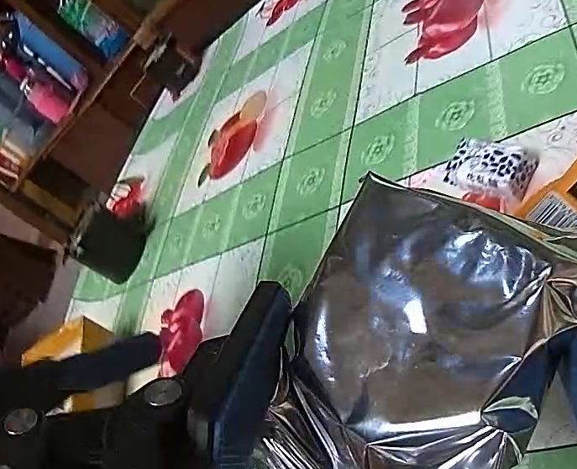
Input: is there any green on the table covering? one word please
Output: yes
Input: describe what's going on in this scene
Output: a black gripper is up against a shiny silver foil packet over a table with a green and white checked cover printed with red fruit. a small black-and-white spotted item and part of an orange package with a barcode are on the right, and there's a dark cup-like object near the table's left edge. in the top left there's a wooden shelf with colourful things on it.
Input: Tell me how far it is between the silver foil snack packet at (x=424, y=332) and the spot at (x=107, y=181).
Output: 1869 millimeters
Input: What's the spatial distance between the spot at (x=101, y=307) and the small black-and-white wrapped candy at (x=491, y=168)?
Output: 411 millimeters
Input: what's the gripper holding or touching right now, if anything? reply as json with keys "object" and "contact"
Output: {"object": "shiny silver foil packet", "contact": true}
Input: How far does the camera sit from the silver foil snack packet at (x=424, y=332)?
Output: 99 millimeters
